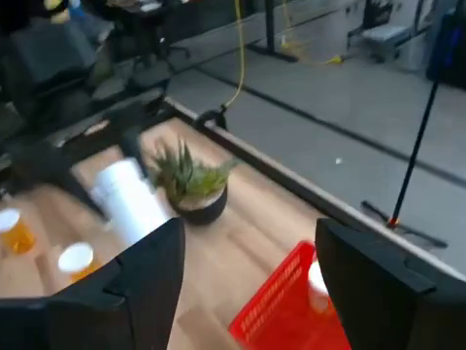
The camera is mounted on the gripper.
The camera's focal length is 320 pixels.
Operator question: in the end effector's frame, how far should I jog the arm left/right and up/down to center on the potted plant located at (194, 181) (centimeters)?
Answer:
left: 6 centimeters, down: 13 centimeters
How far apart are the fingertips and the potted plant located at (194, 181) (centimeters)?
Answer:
39 centimeters
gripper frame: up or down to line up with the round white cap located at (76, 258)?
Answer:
down
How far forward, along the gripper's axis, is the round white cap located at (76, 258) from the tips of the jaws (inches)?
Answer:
10 inches
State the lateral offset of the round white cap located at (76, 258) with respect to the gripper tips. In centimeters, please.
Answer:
left: 21 centimeters
